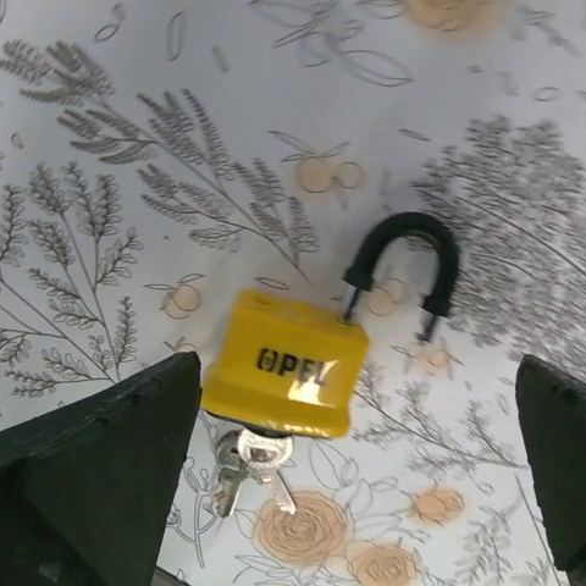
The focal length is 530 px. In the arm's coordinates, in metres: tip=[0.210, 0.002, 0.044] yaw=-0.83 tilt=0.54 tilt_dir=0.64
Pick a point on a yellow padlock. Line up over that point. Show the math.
Yellow padlock: at (287, 379)
Going straight down, the gripper lands at: (351, 345)
Gap right in the picture ~ -0.019 m
Gap up in the picture ~ -0.008 m
Picture right, in the arm's axes = (cos(yaw), sin(yaw)) = (cos(-0.83), sin(-0.83)) = (0.675, -0.738)
Picture up, in the arm's axes = (-sin(yaw), cos(yaw)) = (0.738, 0.675)
Move = gap right * picture right + gap up * picture up = -0.019 * (0.675, -0.738) + (-0.008) * (0.738, 0.675) = (-0.019, 0.009) m
Target = tip + move = (0.210, 0.002) + (-0.019, 0.009) = (0.191, 0.011) m
Length of the move = sqrt((-0.019)**2 + 0.009**2) = 0.021 m
Lined up before moving (within 0.02 m)? 0.021 >= 0.02, so no
